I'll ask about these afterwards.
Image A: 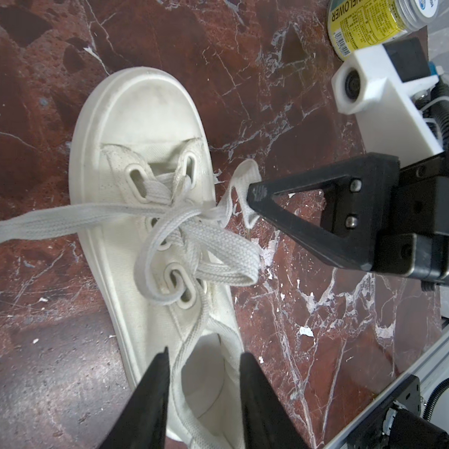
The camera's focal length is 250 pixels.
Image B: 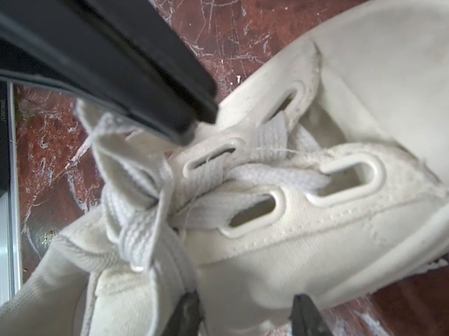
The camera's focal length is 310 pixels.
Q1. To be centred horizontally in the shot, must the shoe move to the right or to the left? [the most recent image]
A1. left

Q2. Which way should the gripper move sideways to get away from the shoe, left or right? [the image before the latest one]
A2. right

